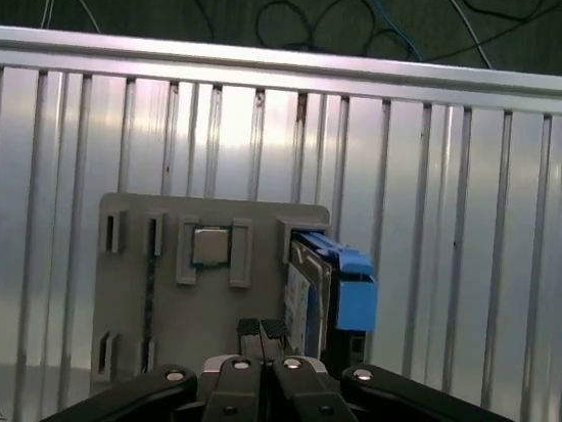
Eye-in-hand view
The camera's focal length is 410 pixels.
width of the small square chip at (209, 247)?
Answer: 3.1 centimetres
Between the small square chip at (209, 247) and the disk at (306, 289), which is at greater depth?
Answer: The small square chip
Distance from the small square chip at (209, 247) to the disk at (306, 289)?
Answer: 11.0 centimetres
